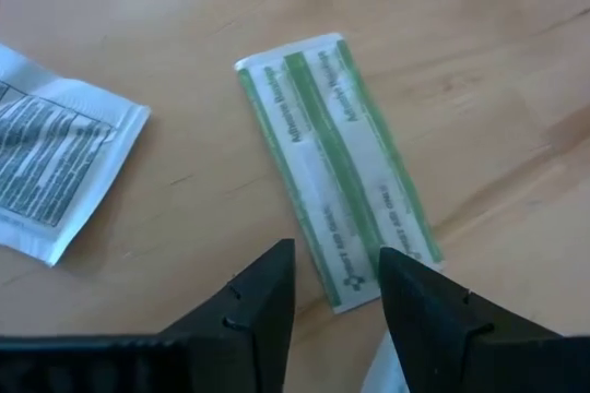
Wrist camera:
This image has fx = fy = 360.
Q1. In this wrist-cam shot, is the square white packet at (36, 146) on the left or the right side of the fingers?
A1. left

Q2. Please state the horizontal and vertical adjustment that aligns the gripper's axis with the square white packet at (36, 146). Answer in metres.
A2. 0.091 to the left / 0.034 up

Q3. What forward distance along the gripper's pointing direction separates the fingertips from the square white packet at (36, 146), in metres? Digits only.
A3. 0.008

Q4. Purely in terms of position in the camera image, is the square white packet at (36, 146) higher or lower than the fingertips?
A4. higher

